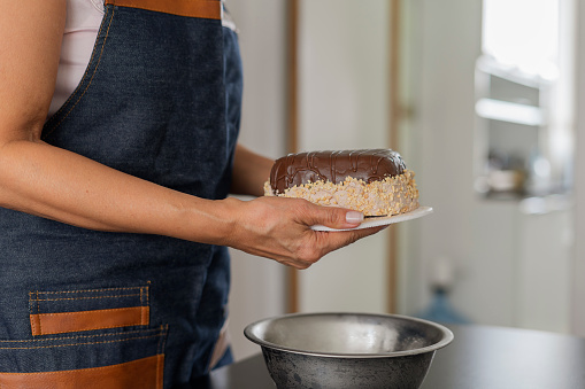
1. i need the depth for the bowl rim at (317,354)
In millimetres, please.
1023
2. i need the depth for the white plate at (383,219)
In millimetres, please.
1180
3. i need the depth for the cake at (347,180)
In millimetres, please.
1223
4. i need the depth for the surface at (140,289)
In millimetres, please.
1214
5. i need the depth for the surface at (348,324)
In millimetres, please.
1184
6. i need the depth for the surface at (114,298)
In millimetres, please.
1191
